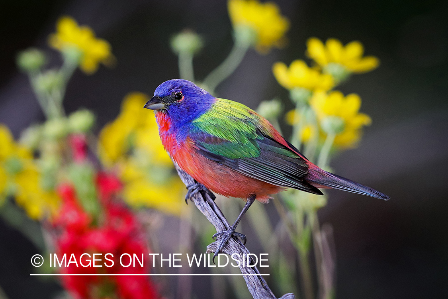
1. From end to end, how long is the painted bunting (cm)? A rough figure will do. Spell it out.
Thirteen centimetres.
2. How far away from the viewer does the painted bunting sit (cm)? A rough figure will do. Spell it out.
Thirty-one centimetres.
